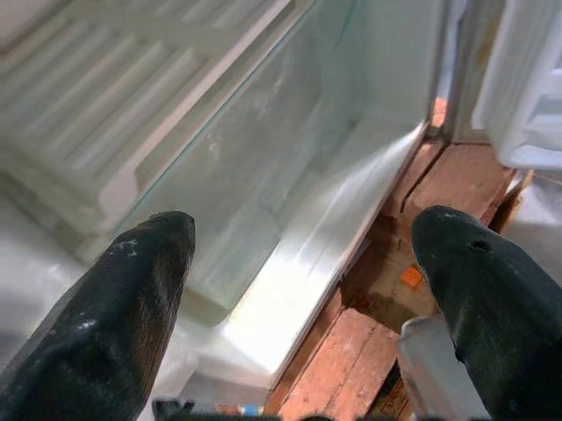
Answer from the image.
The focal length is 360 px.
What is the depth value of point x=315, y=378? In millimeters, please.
460mm.

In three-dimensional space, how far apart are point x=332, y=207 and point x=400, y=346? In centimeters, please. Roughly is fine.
19cm.

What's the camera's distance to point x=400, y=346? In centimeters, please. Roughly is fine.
34cm.

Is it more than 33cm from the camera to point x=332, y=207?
Yep.

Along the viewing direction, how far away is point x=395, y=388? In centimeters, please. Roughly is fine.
46cm.

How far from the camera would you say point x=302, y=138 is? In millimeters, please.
414mm.

